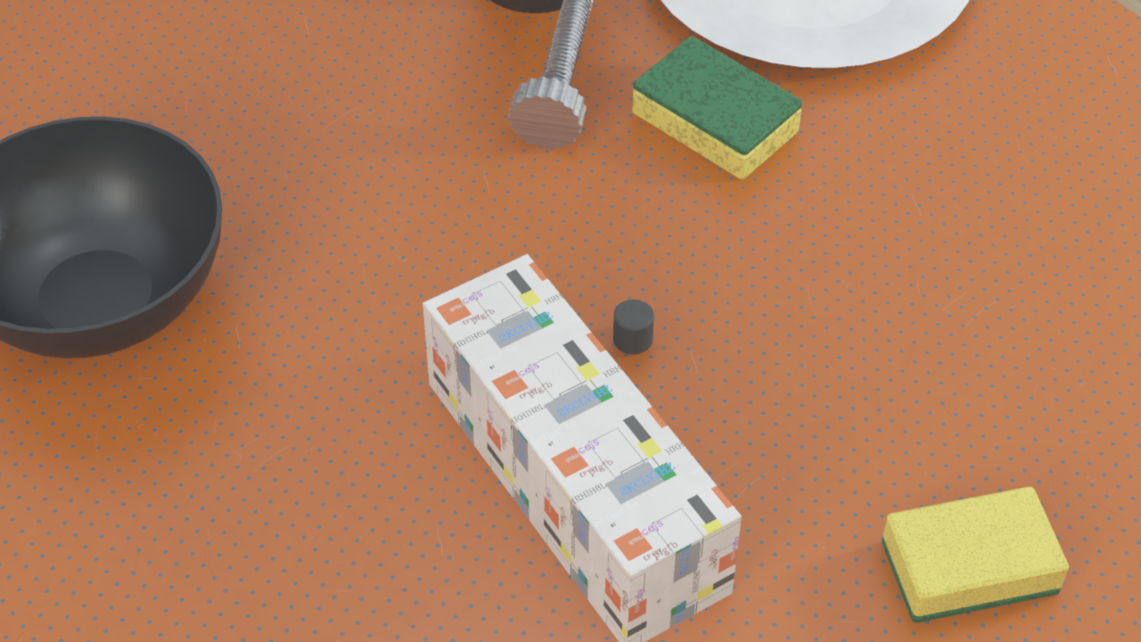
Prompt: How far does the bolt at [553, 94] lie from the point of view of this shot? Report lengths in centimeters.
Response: 130

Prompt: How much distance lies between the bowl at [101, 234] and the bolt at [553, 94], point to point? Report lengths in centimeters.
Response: 30

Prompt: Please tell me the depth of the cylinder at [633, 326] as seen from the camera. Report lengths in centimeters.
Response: 121

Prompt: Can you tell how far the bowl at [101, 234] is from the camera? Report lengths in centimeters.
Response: 128

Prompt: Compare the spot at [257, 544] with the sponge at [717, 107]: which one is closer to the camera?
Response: spot at [257, 544]

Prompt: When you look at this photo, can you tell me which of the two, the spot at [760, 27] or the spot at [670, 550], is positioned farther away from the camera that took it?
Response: spot at [760, 27]

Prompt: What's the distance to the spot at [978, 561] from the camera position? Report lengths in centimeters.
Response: 110

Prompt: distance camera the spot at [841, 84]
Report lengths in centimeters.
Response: 138

